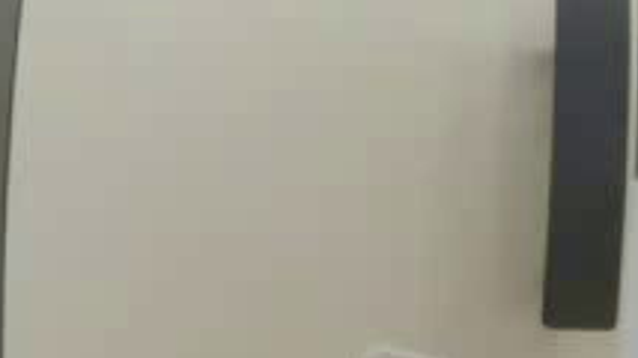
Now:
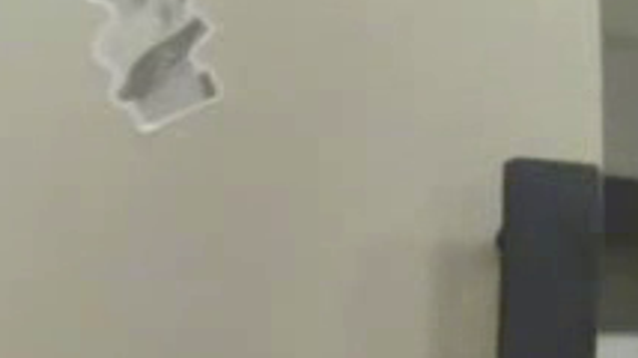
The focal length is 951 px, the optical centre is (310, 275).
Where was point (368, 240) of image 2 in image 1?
[453, 49]
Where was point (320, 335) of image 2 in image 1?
[417, 119]
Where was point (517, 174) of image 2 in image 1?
out of view
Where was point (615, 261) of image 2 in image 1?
out of view
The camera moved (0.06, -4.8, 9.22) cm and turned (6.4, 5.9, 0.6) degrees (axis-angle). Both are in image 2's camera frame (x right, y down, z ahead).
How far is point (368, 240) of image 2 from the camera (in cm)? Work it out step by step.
Match in image 1: (453, 49)
Lens distortion: too large to triangulate
Depth by eye ~ 28.0 cm
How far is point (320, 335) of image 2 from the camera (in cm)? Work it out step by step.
Match in image 1: (417, 119)
Lens distortion: too large to triangulate
Depth by eye ~ 27.7 cm
